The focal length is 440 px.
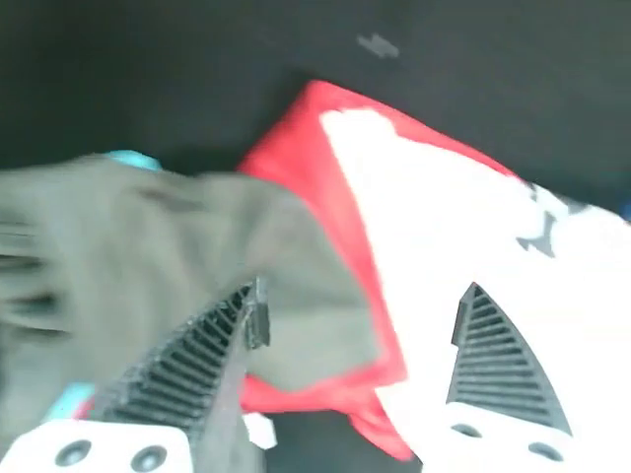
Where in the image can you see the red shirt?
(297,148)

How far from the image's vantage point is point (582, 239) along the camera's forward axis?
25.6 centimetres

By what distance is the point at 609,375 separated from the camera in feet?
0.82

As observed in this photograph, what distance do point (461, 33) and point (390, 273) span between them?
15.4 centimetres

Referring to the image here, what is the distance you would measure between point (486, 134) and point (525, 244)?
0.07 metres

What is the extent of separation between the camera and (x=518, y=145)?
0.892ft

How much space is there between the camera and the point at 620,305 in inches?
9.93

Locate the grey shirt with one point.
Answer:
(178, 237)

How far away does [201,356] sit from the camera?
9.8 centimetres

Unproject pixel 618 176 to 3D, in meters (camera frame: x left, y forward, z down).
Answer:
(-0.177, 0.260, -0.035)

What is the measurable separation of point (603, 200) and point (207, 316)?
0.823 ft

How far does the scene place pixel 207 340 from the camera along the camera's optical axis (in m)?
0.10

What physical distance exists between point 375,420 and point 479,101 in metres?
0.20

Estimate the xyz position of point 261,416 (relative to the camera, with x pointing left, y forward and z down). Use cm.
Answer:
(3.4, 28.2, 11.3)

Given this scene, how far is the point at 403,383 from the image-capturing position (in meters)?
0.26

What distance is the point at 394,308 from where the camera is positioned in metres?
0.26
